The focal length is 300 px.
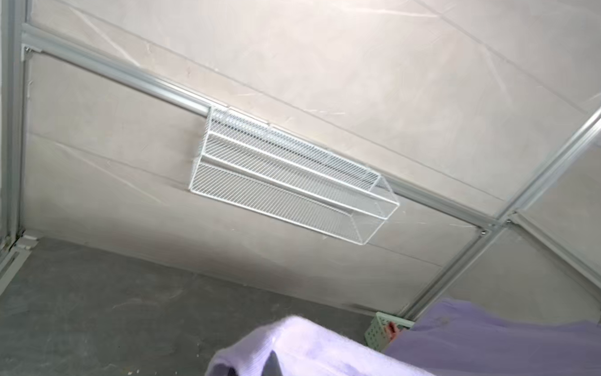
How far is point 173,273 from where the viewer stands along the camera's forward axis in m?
0.73

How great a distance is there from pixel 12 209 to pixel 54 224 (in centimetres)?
8.7

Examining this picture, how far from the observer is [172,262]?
78.1 cm

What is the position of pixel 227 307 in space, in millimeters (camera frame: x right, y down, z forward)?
(-190, 286, 736)

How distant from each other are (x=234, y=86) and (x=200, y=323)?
49.9cm

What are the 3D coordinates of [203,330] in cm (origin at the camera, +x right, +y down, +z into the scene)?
(-22.4, 30.6, 65.3)

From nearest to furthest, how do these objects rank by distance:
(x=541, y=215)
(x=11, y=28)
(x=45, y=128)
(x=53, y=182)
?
1. (x=11, y=28)
2. (x=45, y=128)
3. (x=53, y=182)
4. (x=541, y=215)

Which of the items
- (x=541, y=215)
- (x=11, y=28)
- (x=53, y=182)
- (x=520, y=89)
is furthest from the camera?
(x=541, y=215)

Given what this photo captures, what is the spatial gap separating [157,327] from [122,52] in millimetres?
522

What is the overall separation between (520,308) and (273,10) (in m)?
0.90

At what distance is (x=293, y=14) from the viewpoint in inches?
22.17

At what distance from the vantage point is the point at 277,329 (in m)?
0.10

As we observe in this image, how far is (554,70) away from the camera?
75.5 centimetres

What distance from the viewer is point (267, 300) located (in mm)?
828

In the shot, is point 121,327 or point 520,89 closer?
point 121,327

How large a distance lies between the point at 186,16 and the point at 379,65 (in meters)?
0.38

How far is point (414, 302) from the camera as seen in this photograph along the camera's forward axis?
1096mm

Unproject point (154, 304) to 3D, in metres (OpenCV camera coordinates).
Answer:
(-0.337, 0.250, 0.637)

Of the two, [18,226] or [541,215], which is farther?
[541,215]

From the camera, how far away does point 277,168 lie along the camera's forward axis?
0.63 m

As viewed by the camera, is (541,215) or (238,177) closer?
(238,177)

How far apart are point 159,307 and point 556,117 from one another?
1.03 metres

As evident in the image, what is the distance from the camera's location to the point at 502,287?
0.91m
